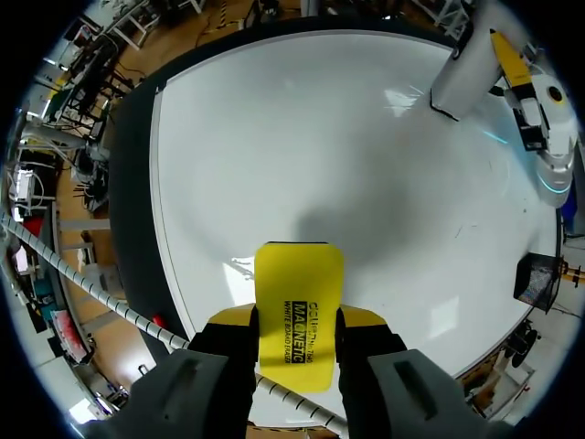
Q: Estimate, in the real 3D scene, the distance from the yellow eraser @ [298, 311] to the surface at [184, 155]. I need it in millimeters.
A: 202 mm
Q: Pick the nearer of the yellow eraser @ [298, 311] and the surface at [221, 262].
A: the yellow eraser @ [298, 311]
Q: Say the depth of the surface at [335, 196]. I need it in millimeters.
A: 174 mm
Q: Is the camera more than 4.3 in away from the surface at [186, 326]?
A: yep
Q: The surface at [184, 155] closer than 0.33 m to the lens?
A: yep
